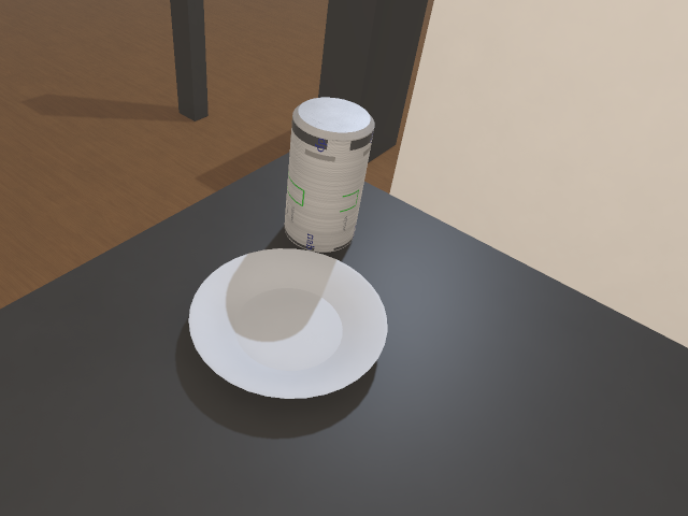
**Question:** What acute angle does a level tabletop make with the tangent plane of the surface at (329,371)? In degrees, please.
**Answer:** 27°

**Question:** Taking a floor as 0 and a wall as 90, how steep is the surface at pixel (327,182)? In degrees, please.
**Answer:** 90°

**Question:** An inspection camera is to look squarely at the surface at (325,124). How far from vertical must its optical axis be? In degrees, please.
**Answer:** 1°

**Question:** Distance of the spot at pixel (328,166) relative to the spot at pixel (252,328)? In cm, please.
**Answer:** 14cm

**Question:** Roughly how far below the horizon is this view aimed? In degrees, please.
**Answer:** 42°

